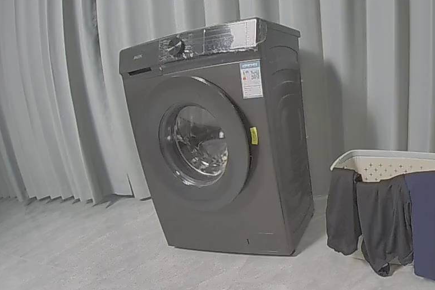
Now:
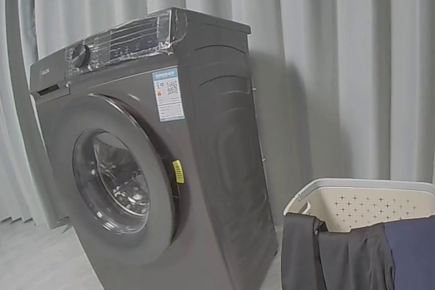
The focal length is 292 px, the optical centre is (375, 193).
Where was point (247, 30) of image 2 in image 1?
[298, 33]
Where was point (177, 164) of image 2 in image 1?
[253, 130]
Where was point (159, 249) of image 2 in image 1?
[230, 198]
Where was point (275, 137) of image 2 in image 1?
[314, 120]
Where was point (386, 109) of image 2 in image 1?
[405, 99]
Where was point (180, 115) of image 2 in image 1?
[260, 95]
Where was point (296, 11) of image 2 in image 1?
[334, 20]
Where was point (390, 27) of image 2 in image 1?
[409, 33]
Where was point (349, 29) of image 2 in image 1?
[376, 35]
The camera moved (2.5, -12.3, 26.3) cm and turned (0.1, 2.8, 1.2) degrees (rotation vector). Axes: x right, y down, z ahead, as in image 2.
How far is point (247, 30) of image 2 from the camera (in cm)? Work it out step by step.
In image 1: (298, 33)
Lens distortion: too large to triangulate
Depth ≈ 82.1 cm
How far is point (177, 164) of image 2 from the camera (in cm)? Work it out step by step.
In image 1: (253, 130)
Lens distortion: too large to triangulate
Depth ≈ 59.5 cm
